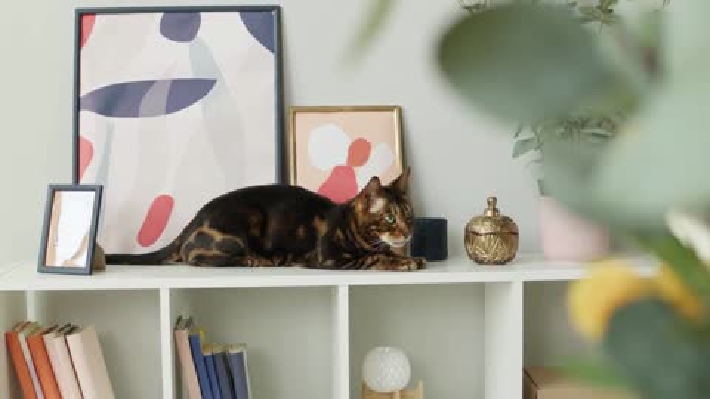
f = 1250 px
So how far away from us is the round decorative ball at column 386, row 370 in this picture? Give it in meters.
2.54 metres
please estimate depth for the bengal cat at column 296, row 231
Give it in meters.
2.50 metres
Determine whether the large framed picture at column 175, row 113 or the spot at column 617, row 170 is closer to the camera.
the spot at column 617, row 170
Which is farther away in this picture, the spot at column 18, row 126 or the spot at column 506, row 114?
the spot at column 18, row 126
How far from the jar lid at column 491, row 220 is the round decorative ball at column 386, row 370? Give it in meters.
0.37 metres
